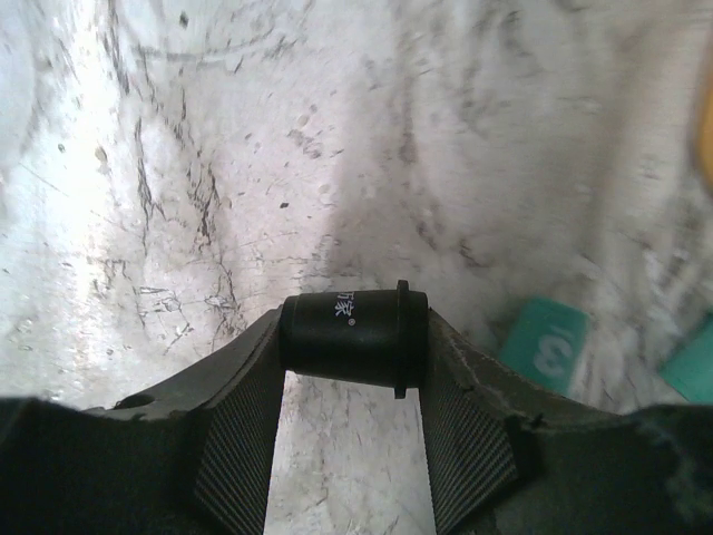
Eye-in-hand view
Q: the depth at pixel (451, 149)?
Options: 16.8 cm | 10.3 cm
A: 16.8 cm
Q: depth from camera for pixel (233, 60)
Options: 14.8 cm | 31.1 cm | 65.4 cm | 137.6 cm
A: 14.8 cm
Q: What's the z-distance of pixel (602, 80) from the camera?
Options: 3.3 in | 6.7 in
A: 6.7 in
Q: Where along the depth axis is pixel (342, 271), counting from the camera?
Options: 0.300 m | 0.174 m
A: 0.174 m
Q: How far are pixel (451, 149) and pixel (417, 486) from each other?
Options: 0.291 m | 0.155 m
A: 0.155 m
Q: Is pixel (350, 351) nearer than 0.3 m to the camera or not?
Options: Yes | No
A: Yes
